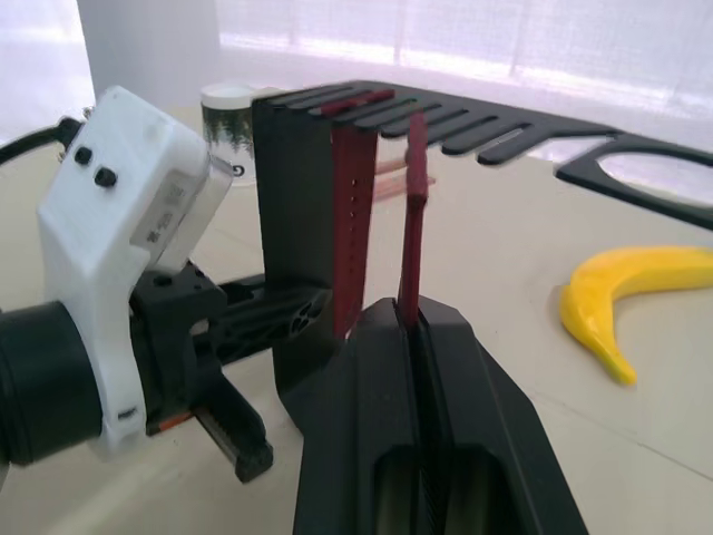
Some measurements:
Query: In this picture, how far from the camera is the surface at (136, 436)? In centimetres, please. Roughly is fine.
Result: Around 14 centimetres.
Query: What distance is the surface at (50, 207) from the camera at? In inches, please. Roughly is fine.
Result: Around 5 inches.
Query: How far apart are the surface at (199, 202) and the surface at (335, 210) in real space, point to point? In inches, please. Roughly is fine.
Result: Around 2 inches.
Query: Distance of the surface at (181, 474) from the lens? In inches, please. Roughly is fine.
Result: Around 9 inches.
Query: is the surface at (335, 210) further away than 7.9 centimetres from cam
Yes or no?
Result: Yes.
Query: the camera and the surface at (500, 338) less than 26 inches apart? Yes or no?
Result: Yes.
